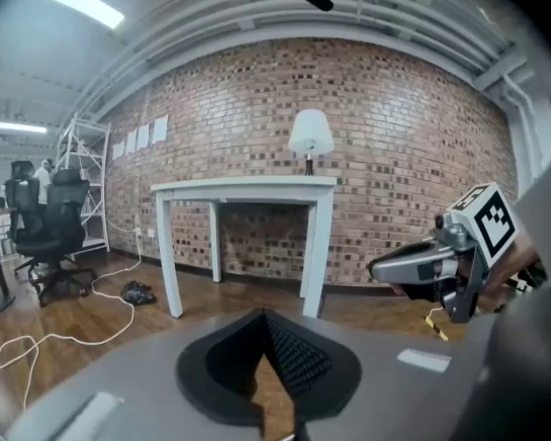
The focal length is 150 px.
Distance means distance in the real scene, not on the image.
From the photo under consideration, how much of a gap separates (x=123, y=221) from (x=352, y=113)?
263.7 cm

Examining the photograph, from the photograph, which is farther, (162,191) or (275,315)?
(162,191)

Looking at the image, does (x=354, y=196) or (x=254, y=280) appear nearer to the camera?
(x=354, y=196)

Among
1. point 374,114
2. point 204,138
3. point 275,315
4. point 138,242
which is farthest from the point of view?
point 138,242

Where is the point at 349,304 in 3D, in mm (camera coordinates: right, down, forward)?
(544, 594, 954)

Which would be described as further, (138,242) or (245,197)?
(138,242)

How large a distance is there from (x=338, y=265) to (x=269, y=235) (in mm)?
574

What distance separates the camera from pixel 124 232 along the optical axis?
1.399 meters

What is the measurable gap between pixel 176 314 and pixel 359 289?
130.9 cm

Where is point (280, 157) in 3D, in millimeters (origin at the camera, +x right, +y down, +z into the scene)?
(42, -470, 1101)

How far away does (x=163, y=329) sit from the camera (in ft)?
1.843

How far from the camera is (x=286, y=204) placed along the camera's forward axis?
1112mm

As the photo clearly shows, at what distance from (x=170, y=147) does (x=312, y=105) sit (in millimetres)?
1323

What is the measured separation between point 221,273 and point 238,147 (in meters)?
1.069

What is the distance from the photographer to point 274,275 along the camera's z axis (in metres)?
1.167

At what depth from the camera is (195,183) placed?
548 mm

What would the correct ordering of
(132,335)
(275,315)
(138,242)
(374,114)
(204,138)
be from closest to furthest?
(275,315) → (132,335) → (374,114) → (204,138) → (138,242)

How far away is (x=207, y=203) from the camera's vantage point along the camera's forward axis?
120.5cm

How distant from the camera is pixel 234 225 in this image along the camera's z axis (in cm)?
118.2

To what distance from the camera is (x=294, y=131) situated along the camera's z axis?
0.654m

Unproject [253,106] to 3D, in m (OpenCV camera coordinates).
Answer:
(-0.162, -0.936, 1.097)

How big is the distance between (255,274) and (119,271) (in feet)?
4.677

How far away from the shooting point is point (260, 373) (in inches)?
17.09
